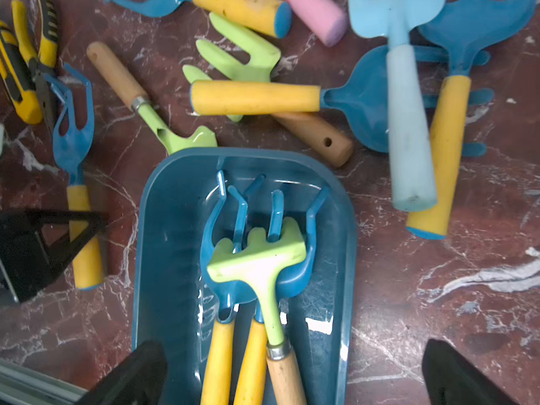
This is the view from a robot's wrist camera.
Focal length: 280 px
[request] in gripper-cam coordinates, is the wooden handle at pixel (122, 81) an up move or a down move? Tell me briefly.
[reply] It has to go up to point at the wooden handle at pixel (122, 81).
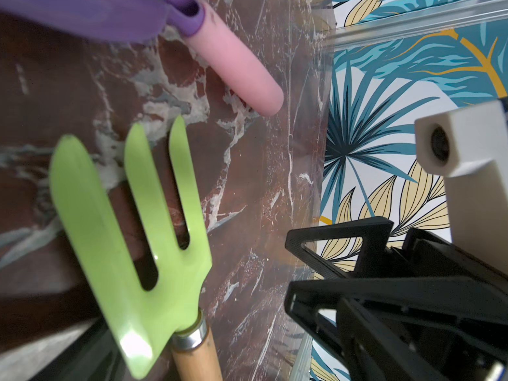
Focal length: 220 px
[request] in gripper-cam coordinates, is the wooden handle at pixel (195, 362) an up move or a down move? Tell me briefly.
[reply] It has to go down to point at the wooden handle at pixel (195, 362).
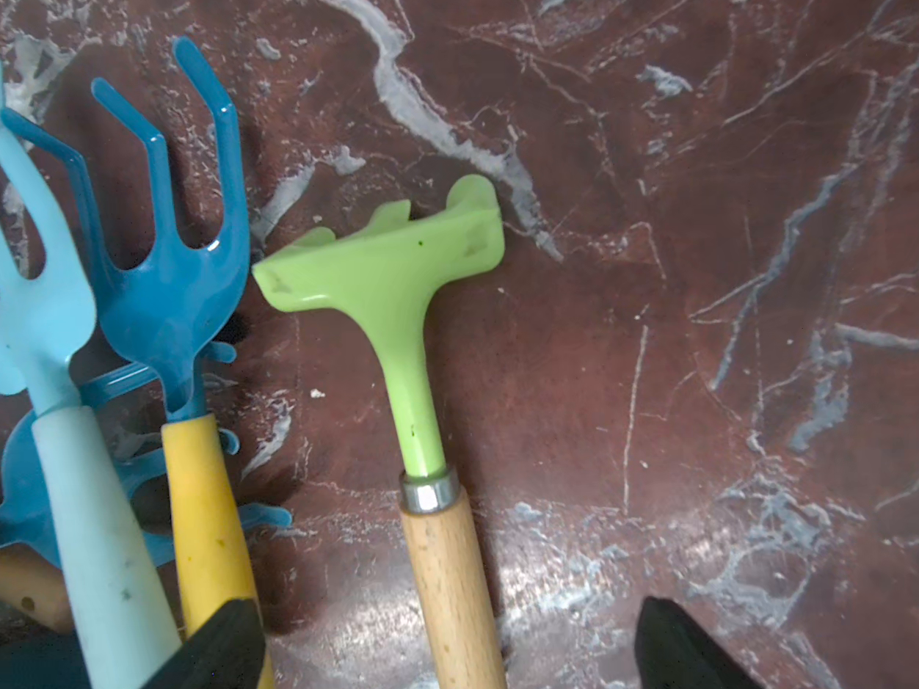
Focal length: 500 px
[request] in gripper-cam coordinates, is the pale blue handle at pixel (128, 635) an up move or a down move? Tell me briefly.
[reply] It has to go down to point at the pale blue handle at pixel (128, 635).
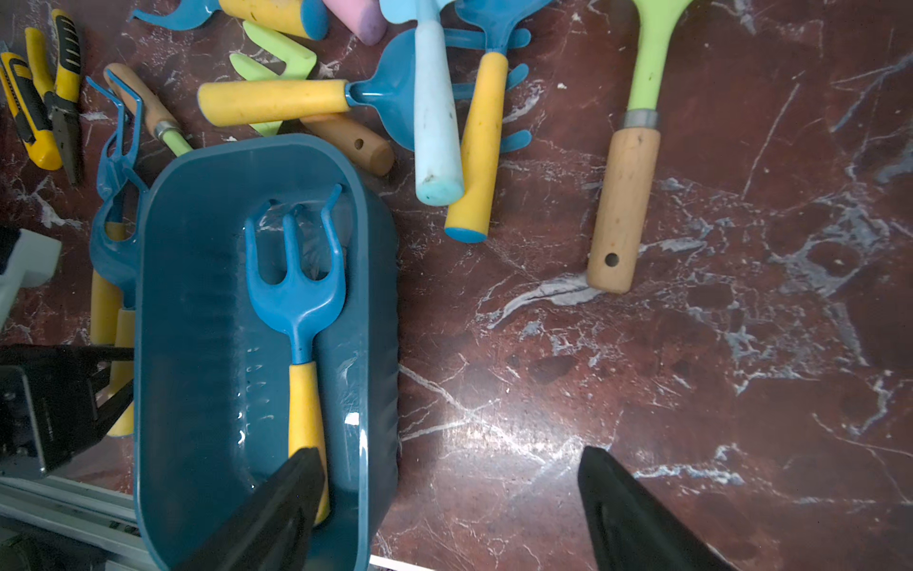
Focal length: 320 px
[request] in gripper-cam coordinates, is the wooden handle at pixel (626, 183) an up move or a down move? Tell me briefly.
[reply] It has to go up to point at the wooden handle at pixel (626, 183).
